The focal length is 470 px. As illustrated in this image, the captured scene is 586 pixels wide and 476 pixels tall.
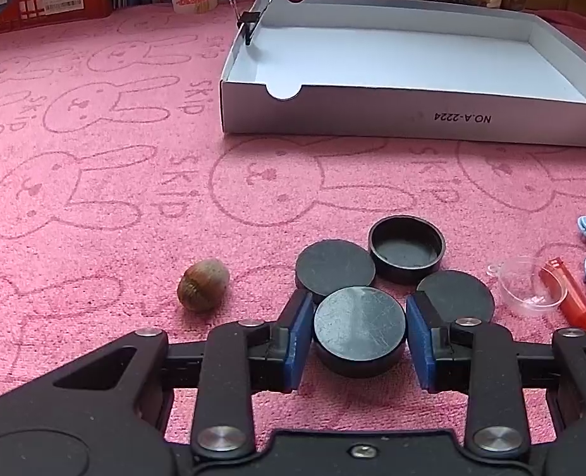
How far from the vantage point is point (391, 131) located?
28.5 cm

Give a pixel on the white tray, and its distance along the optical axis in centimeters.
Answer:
[430, 112], 27.4 centimeters

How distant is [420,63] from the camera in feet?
1.254

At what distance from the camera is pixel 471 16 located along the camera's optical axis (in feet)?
1.437

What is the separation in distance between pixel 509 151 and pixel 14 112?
1.245ft

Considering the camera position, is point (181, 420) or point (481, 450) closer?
point (481, 450)

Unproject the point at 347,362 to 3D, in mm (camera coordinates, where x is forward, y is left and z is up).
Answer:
(146, -16, -40)

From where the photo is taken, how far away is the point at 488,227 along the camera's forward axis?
226 mm

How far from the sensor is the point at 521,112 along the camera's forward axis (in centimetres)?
27.0

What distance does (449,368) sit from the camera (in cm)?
10.0

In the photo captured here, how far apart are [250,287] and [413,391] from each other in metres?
0.080

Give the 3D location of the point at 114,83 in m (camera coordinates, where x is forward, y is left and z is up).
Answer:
(0.361, 0.153, 0.124)

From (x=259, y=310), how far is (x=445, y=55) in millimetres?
327

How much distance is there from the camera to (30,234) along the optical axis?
0.738 feet

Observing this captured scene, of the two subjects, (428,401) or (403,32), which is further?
(403,32)

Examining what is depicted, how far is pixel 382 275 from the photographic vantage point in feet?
0.666

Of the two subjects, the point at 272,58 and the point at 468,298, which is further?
the point at 272,58

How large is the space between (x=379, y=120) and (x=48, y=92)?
0.915ft
